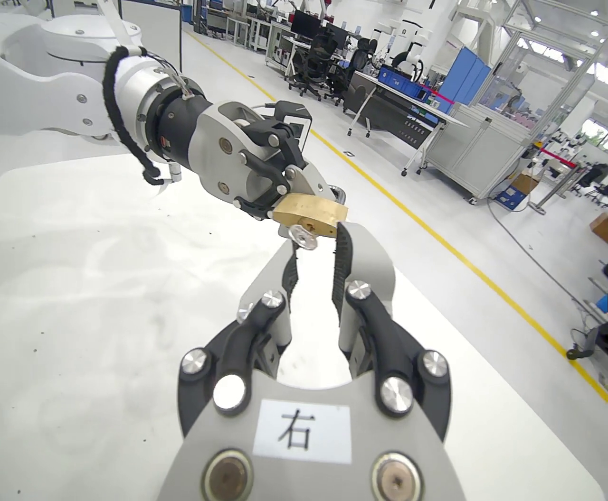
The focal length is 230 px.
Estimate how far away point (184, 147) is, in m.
0.168
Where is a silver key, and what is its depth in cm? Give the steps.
Position in the image: (305, 236)
Edges: (288, 228), (316, 247)
Span in the image = √((316 − 288)² + (247 − 228)²) = 34 px
Physical span ≈ 2.3 cm
Distance from the camera = focal length × physical span / span in the image = 230 × 2.3 / 34 = 15.6 cm
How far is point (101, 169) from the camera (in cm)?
44.0
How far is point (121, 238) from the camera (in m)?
0.344
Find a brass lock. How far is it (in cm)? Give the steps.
Position in the image: (310, 214)
Edges: (304, 228), (313, 195)
Span in the image = √((313 − 304)² + (228 − 195)²) = 34 px
Physical span ≈ 2.3 cm
Distance from the camera = focal length × physical span / span in the image = 230 × 2.3 / 34 = 15.6 cm
